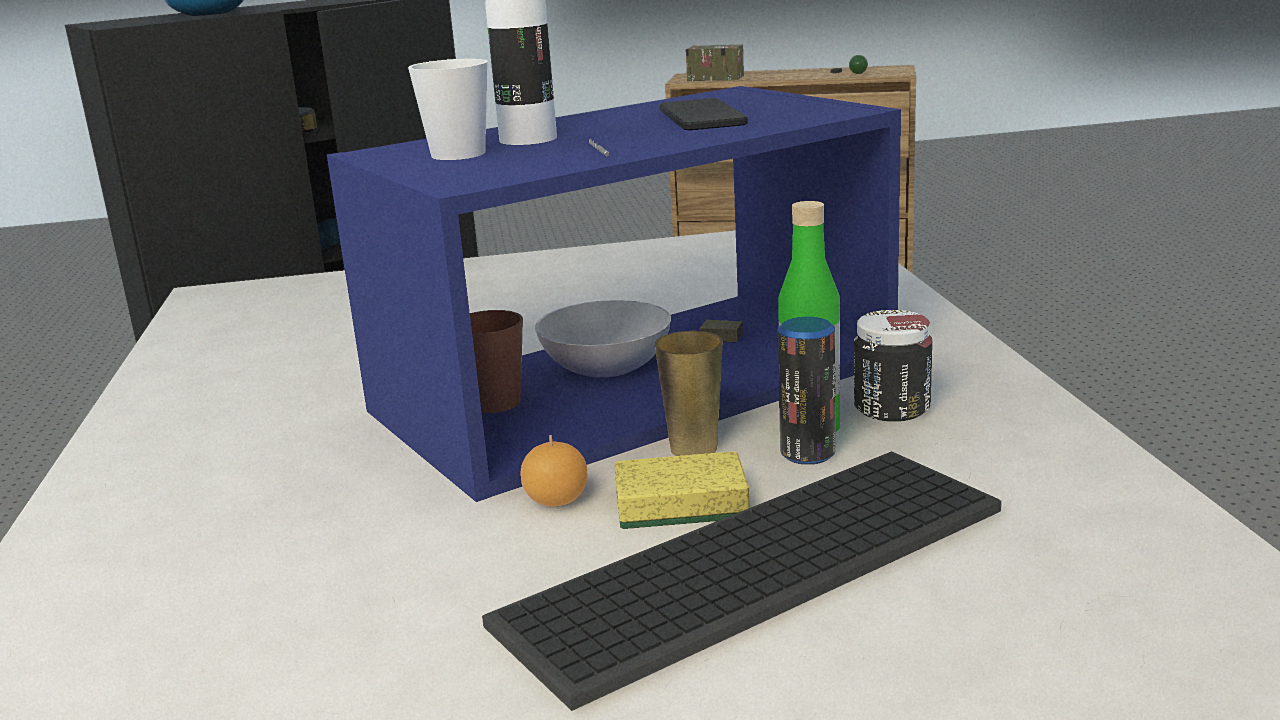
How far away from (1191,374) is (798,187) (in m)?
2.011

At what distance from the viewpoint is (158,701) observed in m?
0.861

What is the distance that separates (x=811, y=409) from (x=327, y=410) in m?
0.557

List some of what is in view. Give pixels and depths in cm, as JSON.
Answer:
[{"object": "cup", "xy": [498, 358], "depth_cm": 124.6}, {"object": "bowl", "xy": [603, 330], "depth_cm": 142.8}]

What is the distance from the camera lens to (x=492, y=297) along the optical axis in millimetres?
1702

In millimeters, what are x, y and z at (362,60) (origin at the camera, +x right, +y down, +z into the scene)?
(-452, -488, 1965)

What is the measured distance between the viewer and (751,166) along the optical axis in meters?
1.496

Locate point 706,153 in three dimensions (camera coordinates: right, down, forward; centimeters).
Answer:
(6.4, -19.8, 115.7)

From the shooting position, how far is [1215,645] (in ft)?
2.779

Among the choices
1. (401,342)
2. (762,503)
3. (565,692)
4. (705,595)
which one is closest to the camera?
(565,692)

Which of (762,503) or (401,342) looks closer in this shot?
(762,503)

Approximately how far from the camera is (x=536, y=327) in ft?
4.448

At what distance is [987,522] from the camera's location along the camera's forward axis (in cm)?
102.7

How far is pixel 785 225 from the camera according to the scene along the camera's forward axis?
1.468 m

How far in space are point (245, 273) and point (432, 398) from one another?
39.84 inches

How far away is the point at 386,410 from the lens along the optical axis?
50.34 inches

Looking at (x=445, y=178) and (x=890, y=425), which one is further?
(x=890, y=425)

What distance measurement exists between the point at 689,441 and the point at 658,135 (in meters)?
0.314
